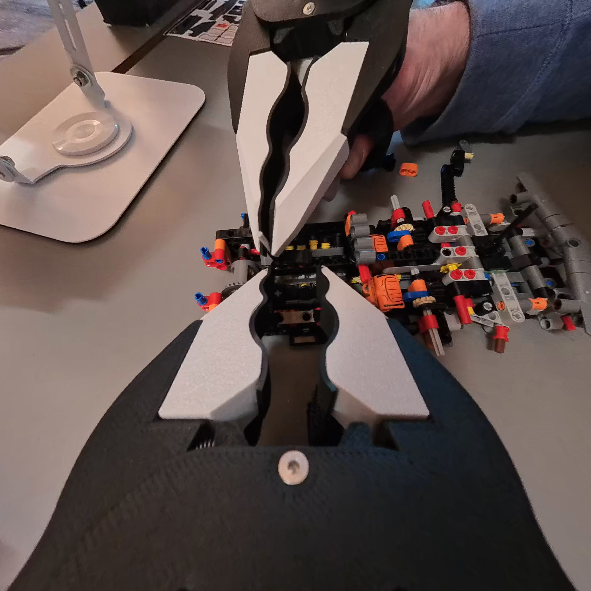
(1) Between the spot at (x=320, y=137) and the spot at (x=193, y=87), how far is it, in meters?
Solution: 0.270 meters
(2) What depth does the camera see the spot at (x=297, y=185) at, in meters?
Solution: 0.118 meters
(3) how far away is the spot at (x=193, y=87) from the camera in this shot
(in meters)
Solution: 0.285 meters
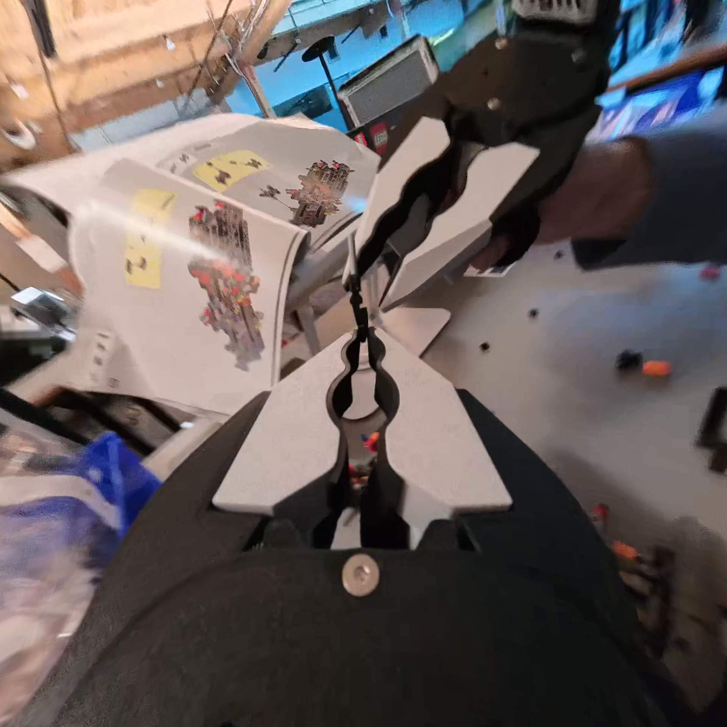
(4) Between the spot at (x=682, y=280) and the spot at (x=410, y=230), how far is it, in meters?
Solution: 0.332 meters
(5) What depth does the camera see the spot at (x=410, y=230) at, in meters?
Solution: 0.189 meters
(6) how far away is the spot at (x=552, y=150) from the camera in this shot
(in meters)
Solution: 0.140 meters
